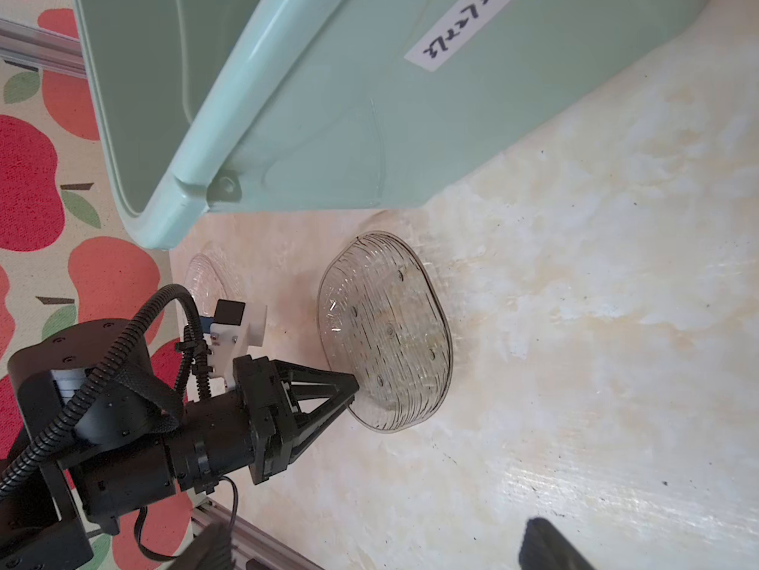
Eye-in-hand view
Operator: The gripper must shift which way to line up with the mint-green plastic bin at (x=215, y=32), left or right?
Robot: Hmm, left.
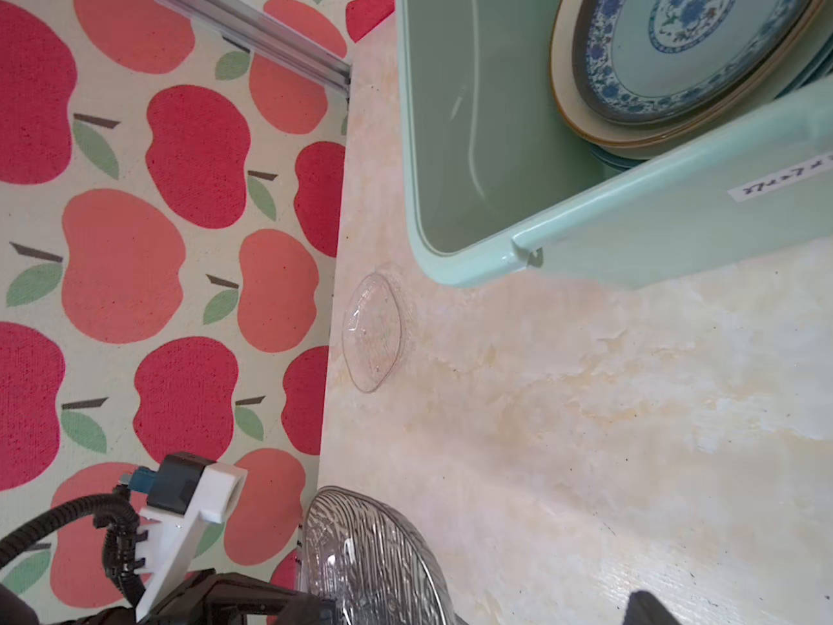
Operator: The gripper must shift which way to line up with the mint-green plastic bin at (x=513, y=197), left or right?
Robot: Hmm, right.
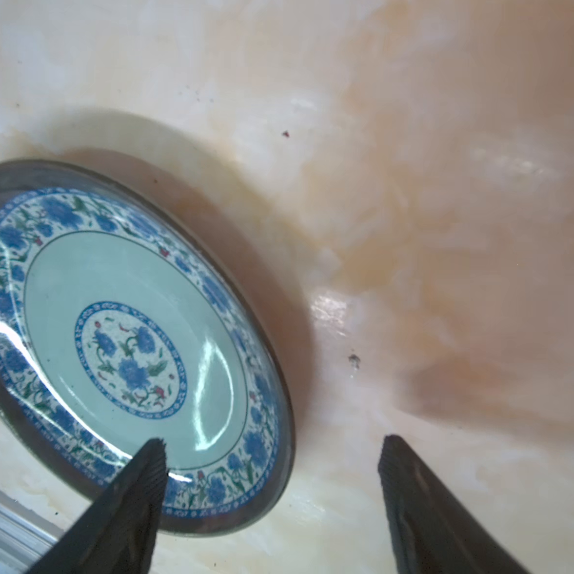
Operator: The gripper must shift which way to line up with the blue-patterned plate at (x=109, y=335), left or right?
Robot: Hmm, left.
